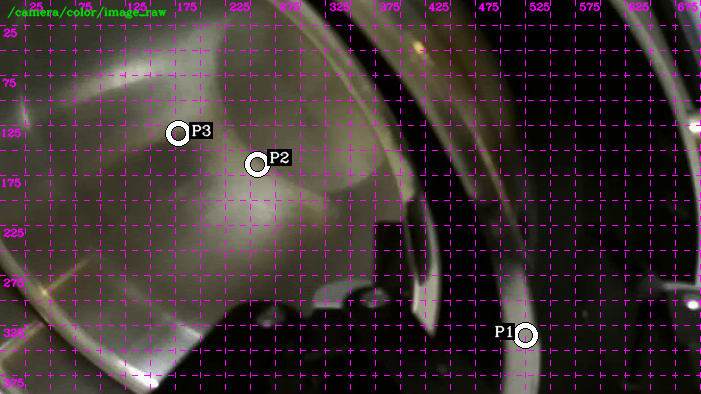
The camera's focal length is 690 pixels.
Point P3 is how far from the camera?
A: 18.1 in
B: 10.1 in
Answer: B
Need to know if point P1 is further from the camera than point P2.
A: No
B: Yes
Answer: A
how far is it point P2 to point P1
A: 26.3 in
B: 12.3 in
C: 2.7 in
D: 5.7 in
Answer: D
